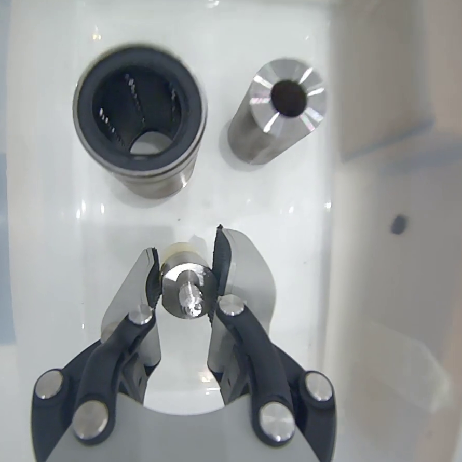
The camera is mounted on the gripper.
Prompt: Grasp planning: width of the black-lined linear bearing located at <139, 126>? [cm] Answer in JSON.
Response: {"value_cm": 5.0}

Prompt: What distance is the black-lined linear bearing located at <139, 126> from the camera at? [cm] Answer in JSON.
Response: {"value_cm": 14.5}

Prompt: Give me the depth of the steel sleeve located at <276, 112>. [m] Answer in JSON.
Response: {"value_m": 0.114}

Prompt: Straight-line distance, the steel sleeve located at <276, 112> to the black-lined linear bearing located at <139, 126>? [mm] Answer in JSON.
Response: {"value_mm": 77}

